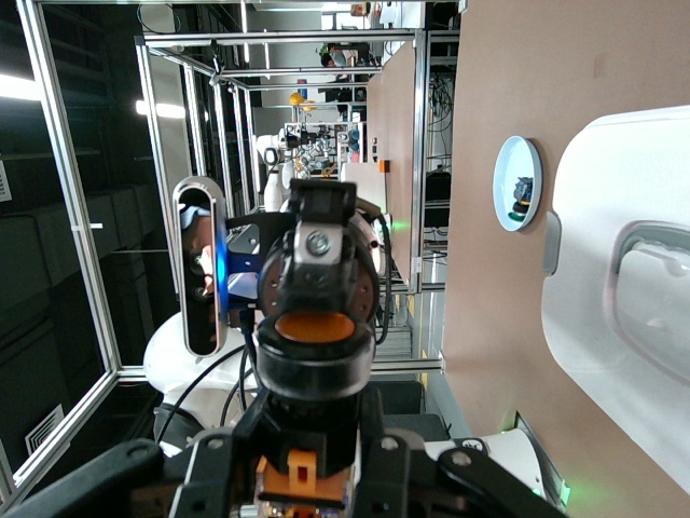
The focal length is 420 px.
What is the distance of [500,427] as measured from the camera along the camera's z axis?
0.960 meters

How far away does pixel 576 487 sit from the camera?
2.135ft

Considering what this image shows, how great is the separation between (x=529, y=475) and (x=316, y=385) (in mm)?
790

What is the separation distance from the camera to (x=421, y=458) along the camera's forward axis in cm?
11.8

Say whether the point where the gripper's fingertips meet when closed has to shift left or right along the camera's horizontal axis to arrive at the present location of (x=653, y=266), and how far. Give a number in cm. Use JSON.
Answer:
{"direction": "right", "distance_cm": 22.2}

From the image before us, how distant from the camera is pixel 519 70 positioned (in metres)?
0.818

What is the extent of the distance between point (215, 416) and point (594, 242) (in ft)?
1.874

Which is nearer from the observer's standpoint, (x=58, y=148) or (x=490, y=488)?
(x=490, y=488)

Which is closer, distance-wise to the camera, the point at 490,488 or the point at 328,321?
the point at 490,488

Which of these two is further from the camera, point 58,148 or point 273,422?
point 58,148

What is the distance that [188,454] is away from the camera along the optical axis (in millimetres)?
118

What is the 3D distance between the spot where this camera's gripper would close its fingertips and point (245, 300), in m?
0.154

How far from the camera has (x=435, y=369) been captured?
148.6 cm

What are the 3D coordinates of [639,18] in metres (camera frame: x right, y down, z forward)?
(0.352, -0.292, 0.499)

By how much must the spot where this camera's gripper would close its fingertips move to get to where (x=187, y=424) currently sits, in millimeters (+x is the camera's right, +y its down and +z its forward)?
(-239, 194, 480)

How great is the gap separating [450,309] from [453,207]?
33.0cm

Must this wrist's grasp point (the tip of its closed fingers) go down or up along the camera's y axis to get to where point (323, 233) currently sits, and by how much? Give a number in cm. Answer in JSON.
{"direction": "up", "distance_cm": 7.0}

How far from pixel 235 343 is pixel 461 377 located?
2.895ft

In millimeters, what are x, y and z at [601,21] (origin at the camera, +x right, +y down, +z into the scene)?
(347, -329, 567)

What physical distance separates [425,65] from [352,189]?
73.05 inches

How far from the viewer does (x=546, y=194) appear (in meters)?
0.725

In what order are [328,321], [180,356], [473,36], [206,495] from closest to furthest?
[206,495] → [328,321] → [180,356] → [473,36]

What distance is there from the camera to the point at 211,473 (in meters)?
0.104

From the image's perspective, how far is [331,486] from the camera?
12.8 cm

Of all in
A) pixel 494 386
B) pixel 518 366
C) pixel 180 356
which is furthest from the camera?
pixel 494 386

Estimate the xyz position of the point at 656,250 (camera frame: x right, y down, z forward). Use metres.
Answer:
(0.211, -0.007, 0.283)

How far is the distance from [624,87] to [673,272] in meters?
0.371
